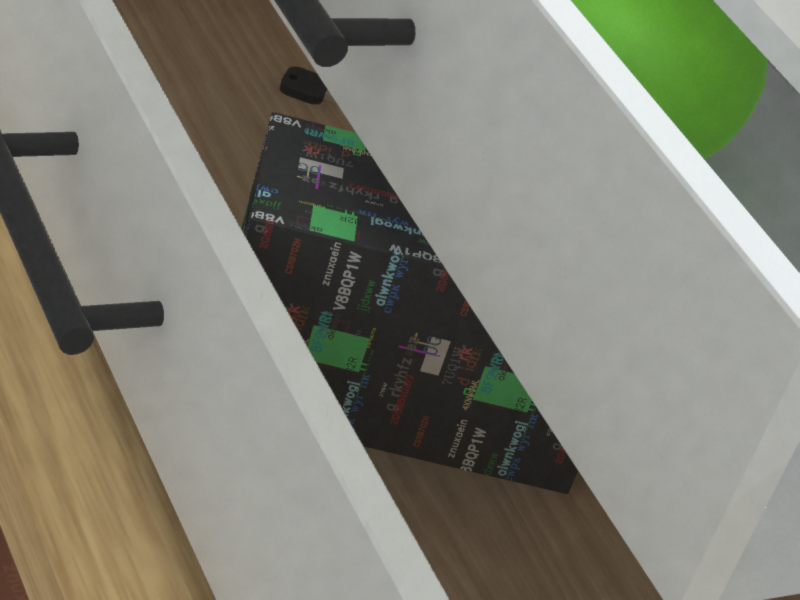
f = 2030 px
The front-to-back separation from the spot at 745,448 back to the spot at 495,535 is 19.0 cm.
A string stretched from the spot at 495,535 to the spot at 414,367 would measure 6.1 cm.
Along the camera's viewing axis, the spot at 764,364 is 46.0 cm out.
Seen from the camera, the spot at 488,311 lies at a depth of 56.8 cm.
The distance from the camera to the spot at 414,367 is 65.3 cm.
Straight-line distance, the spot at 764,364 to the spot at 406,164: 17.4 cm.
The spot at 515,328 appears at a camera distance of 55.5 cm.
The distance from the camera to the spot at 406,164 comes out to 60.5 cm.
